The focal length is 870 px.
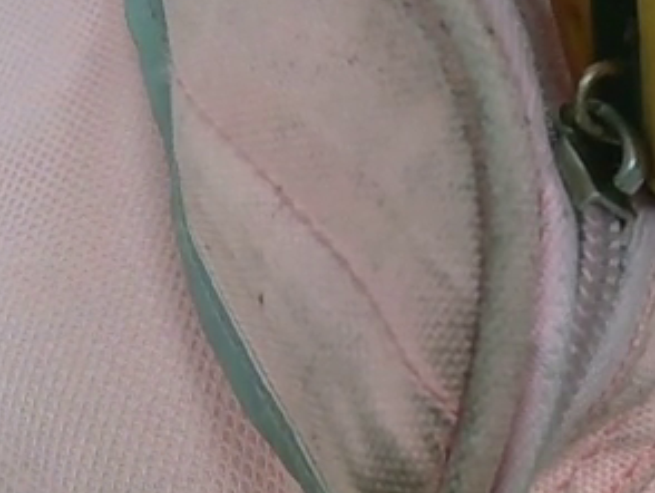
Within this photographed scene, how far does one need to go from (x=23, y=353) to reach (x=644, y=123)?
0.097 metres

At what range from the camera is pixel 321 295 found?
9.2 cm

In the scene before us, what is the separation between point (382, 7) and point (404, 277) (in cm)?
2.7

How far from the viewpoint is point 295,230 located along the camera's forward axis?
0.314 feet

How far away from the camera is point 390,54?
0.284 feet

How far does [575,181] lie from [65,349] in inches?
3.31

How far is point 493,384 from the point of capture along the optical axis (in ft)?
0.245

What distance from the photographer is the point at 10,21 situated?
0.179 metres

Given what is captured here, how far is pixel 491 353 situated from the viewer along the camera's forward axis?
0.247 feet

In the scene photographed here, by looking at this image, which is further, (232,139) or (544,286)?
(232,139)

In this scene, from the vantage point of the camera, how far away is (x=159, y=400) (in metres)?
0.121

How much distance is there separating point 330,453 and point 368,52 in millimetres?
41

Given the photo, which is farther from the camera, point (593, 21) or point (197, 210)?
point (197, 210)

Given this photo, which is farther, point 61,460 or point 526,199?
point 61,460

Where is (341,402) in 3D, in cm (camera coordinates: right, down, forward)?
(0.2, 1.6, 8.9)

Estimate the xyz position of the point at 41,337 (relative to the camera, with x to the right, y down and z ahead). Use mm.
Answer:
(-43, 14, 135)

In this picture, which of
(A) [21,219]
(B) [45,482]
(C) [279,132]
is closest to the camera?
(C) [279,132]

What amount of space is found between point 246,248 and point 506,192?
35mm

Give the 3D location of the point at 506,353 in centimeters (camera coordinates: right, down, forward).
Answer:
(1.6, 0.9, 7.4)

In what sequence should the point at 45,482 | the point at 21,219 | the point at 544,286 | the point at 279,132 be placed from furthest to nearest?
1. the point at 21,219
2. the point at 45,482
3. the point at 279,132
4. the point at 544,286

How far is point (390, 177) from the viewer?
87 mm

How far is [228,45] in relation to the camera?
0.107m

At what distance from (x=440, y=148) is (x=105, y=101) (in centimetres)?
8.9
